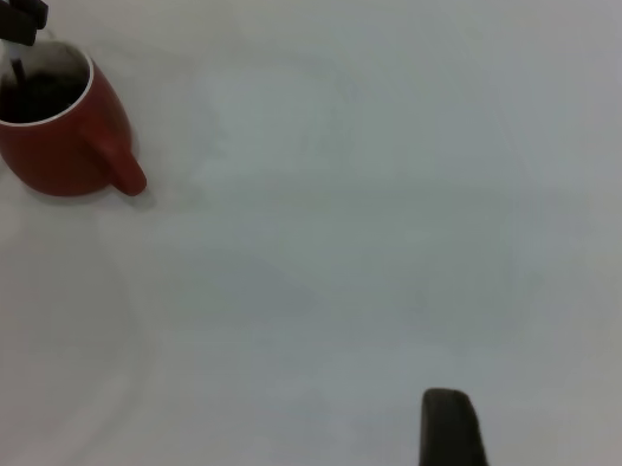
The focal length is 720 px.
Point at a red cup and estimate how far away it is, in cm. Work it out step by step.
Location: (72, 153)
Edges: (5, 160), (119, 101)
Apparent size = √((119 - 5)² + (160 - 101)²) = 128 px
True size ≈ 9.2 cm
Depth = focal length × true size / apparent size = 720 × 9.2 / 128 = 51.7 cm
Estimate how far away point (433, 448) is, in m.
0.103
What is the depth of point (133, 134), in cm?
59.2
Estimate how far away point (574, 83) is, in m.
0.615
